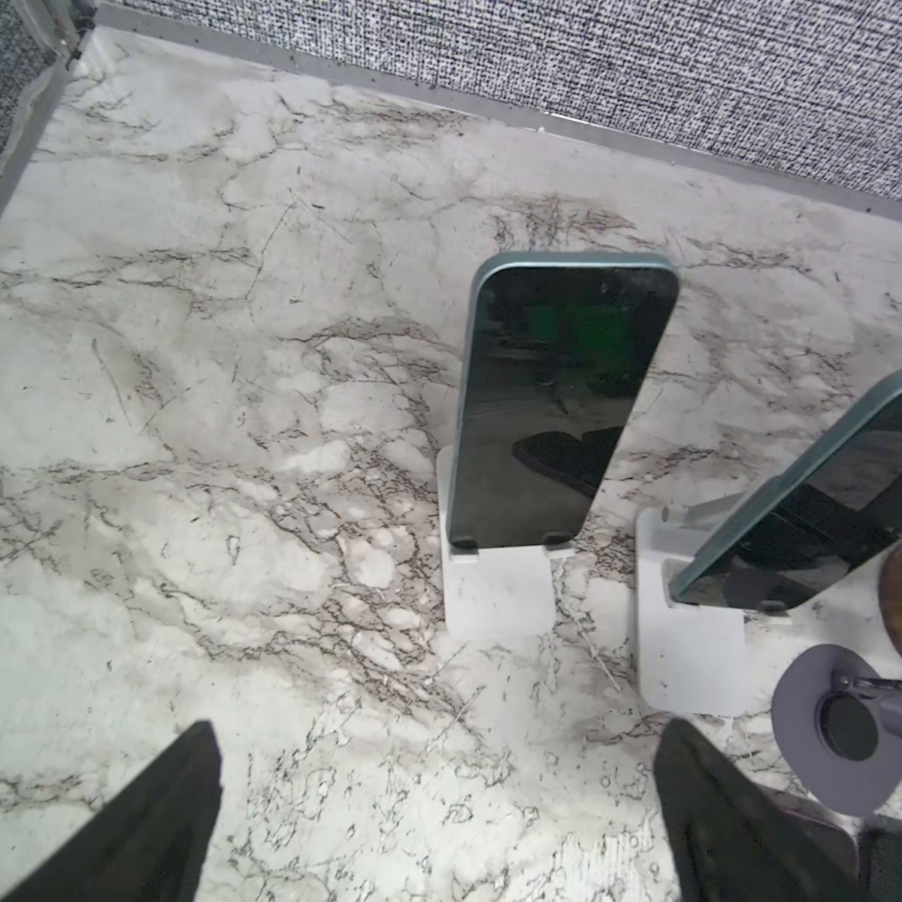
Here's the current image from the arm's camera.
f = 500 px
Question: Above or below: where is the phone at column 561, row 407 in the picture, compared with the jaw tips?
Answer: In the picture, the phone at column 561, row 407 is above the jaw tips.

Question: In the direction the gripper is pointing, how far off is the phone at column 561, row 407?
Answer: The phone at column 561, row 407 is 12.3 centimeters ahead.

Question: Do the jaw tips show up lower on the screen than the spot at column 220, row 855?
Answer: No.

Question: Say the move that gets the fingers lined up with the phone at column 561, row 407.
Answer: Slide 5.1 centimeters right and 1.6 centimeters up.

